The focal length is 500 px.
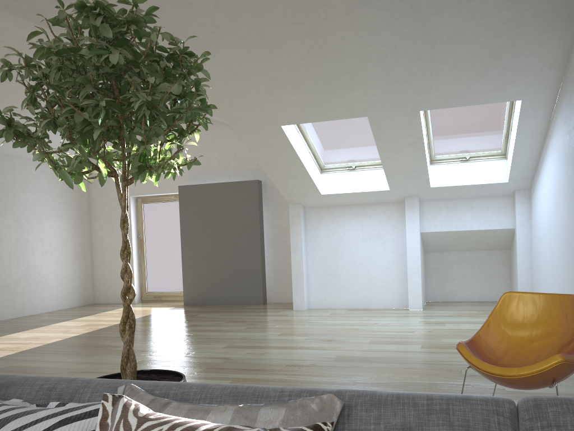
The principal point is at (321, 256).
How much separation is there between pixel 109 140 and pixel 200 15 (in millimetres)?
3207

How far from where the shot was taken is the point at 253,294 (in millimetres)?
8993

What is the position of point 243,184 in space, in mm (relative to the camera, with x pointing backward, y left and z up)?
(-8963, 1403, 1294)

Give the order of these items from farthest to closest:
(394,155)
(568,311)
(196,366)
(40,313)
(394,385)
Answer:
1. (40,313)
2. (394,155)
3. (196,366)
4. (394,385)
5. (568,311)

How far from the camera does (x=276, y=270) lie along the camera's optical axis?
9193mm

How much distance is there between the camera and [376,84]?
5.13 meters

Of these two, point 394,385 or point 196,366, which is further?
point 196,366

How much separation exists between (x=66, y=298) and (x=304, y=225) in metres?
5.02

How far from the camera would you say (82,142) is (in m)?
1.77

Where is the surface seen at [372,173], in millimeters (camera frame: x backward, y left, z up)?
(-7406, -760, 1236)

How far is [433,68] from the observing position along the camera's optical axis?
4863 mm

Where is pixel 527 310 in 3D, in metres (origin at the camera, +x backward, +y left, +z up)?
(-3.06, -1.27, -0.33)

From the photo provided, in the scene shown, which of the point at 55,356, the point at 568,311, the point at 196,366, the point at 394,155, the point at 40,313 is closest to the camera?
the point at 568,311

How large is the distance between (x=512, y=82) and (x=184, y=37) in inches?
127

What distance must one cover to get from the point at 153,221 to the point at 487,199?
6.46 metres

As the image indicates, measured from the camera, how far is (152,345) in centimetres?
557

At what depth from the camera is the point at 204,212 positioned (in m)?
9.19

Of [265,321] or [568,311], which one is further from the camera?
[265,321]

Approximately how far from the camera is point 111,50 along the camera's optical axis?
154 cm

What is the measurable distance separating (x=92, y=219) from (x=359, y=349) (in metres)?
7.52

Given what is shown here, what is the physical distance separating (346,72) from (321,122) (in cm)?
153

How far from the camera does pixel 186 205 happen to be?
928 centimetres

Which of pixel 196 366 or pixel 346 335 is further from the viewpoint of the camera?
pixel 346 335
